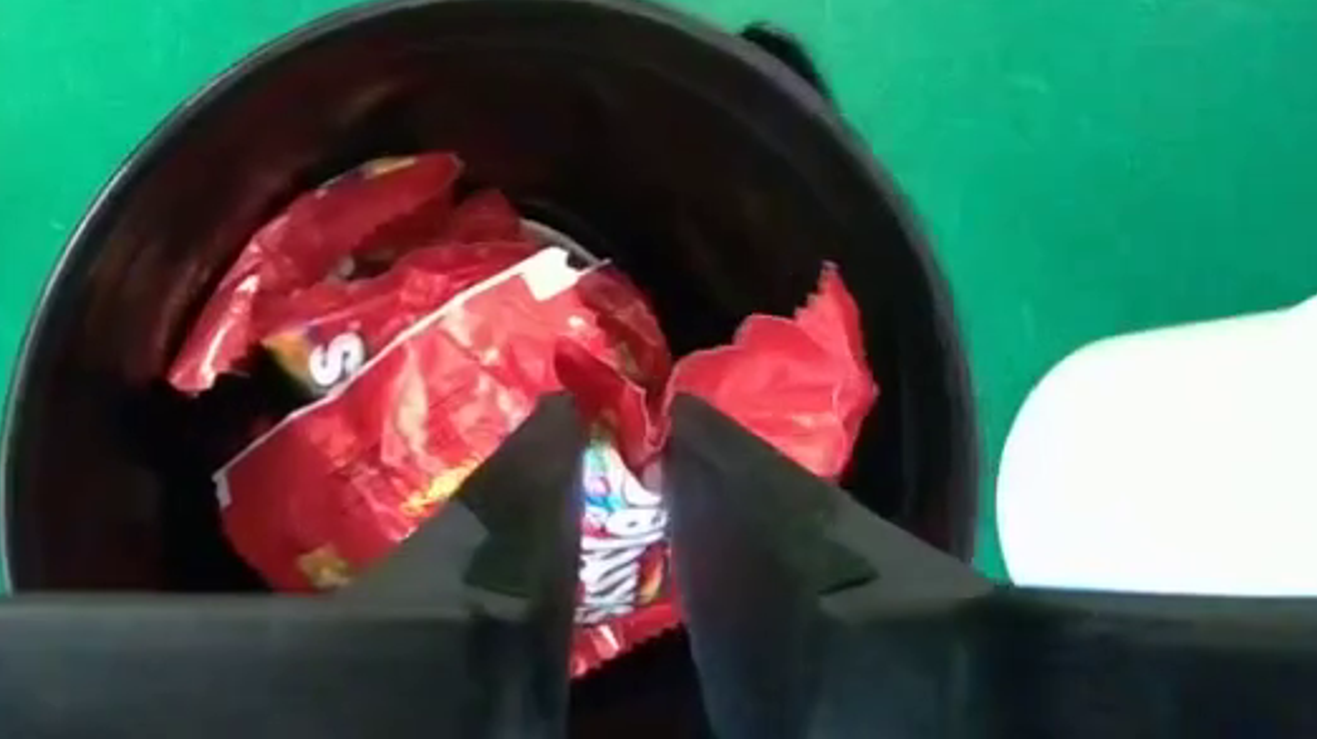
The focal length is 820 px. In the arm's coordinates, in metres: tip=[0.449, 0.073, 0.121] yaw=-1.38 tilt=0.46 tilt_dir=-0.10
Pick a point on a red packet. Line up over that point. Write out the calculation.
Red packet: at (611, 538)
Spot straight below the gripper: (531, 398)
Offset right in the picture: about 0.005 m
Offset up in the picture: about -0.021 m
Picture right, in the arm's axes = (cos(yaw), sin(yaw)) = (cos(-1.38), sin(-1.38)) = (0.190, -0.982)
Picture up, in the arm's axes = (-sin(yaw), cos(yaw)) = (0.982, 0.190)
Move = offset right * picture right + offset up * picture up = 0.005 * (0.190, -0.982) + (-0.021) * (0.982, 0.190) = (-0.020, -0.009) m
Target = tip + move = (0.449, 0.073) + (-0.020, -0.009) = (0.429, 0.064) m
Length of the move = sqrt((-0.020)^2 + (-0.009)^2) = 0.022 m
Lined up already (within 0.02 m)? 0.022 >= 0.02, so no
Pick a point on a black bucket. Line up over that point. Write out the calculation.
Black bucket: at (23, 412)
Spot straight below the gripper: (531, 398)
Offset right in the picture: about -0.081 m
Offset up in the picture: about 0.003 m
Picture right, in the arm's axes = (cos(yaw), sin(yaw)) = (cos(-1.38), sin(-1.38)) = (0.190, -0.982)
Picture up, in the arm's axes = (-sin(yaw), cos(yaw)) = (0.982, 0.190)
Move = offset right * picture right + offset up * picture up = -0.081 * (0.190, -0.982) + 0.003 * (0.982, 0.190) = (-0.012, 0.080) m
Target = tip + move = (0.449, 0.073) + (-0.012, 0.080) = (0.437, 0.153) m
Length of the move = sqrt((-0.012)^2 + 0.080^2) = 0.081 m
Lined up already (within 0.02 m)? 0.081 >= 0.02, so no
